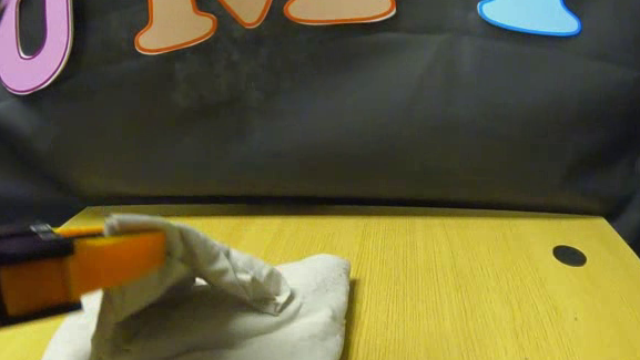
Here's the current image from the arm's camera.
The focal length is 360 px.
Comparing pixel (x=357, y=332) and pixel (x=474, y=209), the more distant object is pixel (x=474, y=209).
The estimated distance from pixel (x=335, y=151) to pixel (x=357, y=332) is 0.302m.
The estimated depth of pixel (x=193, y=222) from the camera is 0.632m.
The 3D distance between pixel (x=474, y=207) and pixel (x=474, y=209) comes to 0.013m.
Relative to the camera, pixel (x=420, y=243) sits at a depth of 0.498m.
The real-world distance between pixel (x=420, y=243) and pixel (x=112, y=95) is approximately 0.561m.
Pixel (x=335, y=151) is at a depth of 0.535m.
